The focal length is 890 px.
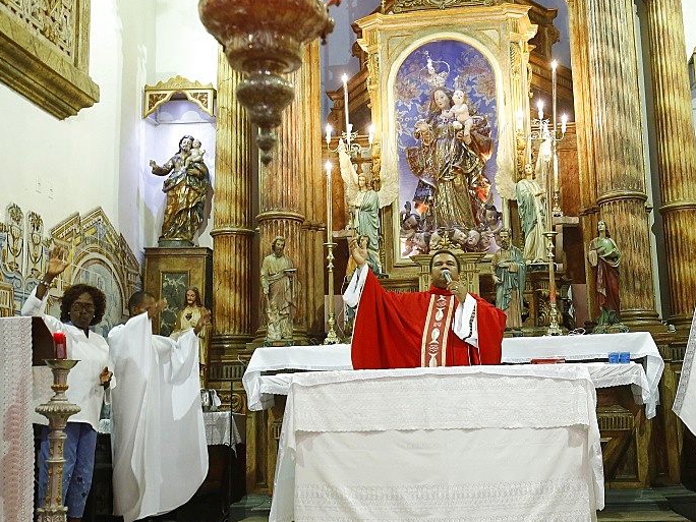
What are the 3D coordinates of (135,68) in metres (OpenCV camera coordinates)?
(-2.20, -2.00, 9.49)

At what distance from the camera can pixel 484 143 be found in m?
8.99

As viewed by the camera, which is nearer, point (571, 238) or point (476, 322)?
point (476, 322)

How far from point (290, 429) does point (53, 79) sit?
13.7 feet

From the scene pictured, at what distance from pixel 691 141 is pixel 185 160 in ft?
16.7

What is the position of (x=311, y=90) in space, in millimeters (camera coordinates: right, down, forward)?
(-375, -1795, 9459)

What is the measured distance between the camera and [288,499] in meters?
5.07

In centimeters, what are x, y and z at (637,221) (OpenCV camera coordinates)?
(271, -37, 822)

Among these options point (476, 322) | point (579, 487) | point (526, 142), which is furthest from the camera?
point (526, 142)

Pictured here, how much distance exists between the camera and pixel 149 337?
650 cm

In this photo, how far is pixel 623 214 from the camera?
8211 millimetres

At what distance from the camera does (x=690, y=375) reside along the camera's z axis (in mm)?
6242

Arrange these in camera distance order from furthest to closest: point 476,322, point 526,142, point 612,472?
point 526,142
point 612,472
point 476,322

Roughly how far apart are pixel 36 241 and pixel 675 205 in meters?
5.76

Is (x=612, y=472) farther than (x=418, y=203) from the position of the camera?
No

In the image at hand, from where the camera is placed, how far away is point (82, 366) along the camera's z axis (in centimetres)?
576

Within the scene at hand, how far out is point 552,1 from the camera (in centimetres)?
1101

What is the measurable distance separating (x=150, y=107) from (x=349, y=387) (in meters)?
5.73

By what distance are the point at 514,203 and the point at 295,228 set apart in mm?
2170

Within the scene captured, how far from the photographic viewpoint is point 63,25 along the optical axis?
797 centimetres

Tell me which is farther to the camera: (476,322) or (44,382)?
(476,322)

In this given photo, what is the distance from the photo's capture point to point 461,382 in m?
4.65

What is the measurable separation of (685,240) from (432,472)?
4.91 metres
